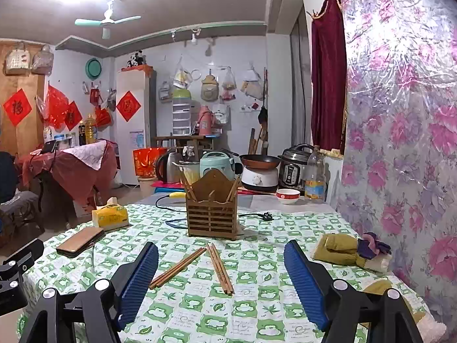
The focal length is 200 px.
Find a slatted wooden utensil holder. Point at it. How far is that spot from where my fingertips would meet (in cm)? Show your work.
Where the fingertips would meet: pixel (223, 246), depth: about 12.9 cm
Slatted wooden utensil holder: pixel (211, 208), depth: about 57.1 cm
Ahead = object depth - fingertip depth = 57.1 - 12.9 = 44.2 cm
Right of the fingertips: about -2.9 cm
Down from the fingertips: about 1.1 cm
Distance = sqrt(ahead^2 + right^2 + down^2) = sqrt(44.2^2 + (-2.9)^2 + 1.1^2) = 44.3 cm
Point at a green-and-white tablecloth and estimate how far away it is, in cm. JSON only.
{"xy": [241, 335], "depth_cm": 24.4}
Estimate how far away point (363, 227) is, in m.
0.63
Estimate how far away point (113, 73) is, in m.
2.59
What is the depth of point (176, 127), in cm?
239.6
